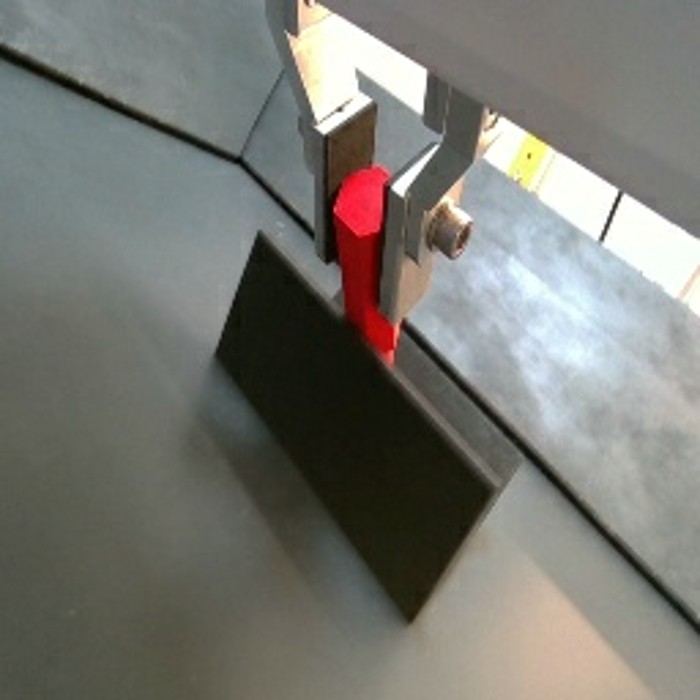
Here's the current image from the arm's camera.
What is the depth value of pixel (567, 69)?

Close to 5.7 cm.

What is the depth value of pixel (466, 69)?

About 6.7 cm.

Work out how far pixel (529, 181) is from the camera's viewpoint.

50.5 cm or so.

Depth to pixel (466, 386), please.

About 36.9 cm from the camera.

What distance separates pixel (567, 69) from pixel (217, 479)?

approx 12.8 cm

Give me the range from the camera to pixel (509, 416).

Looks like 35.2 cm.

